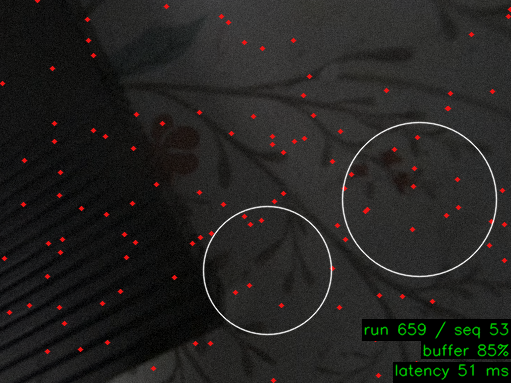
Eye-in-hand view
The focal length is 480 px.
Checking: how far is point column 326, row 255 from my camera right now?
5 in
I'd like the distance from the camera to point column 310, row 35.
5 in
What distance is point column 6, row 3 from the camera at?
3 in
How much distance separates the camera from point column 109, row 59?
4 in
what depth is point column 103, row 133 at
3 in
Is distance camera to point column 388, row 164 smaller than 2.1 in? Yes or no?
no
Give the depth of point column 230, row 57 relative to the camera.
5 in
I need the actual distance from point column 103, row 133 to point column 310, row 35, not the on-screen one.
2 in
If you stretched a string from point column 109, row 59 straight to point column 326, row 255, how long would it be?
3 in
